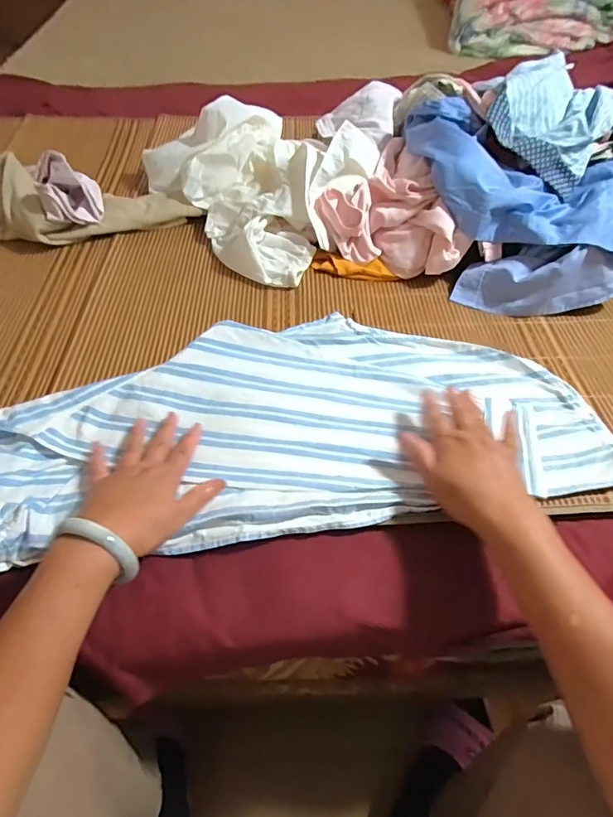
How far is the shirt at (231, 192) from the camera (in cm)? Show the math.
Endpoints: (156, 147), (296, 286)
Real size ≈ 32.5 cm
Size in pixels = √((296 - 156)² + (286 - 147)²) = 197 px
Focal length ≈ 460 px
Distance = focal length × real size / size in pixels = 460 × 32.5 / 197 = 75.9 cm
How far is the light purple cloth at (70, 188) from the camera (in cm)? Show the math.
Endpoints: (52, 150), (82, 226)
Real size ≈ 12.9 cm
Size in pixels = √((82 - 52)² + (226 - 150)²) = 82 px
Distance = focal length × real size / size in pixels = 460 × 12.9 / 82 = 72.4 cm
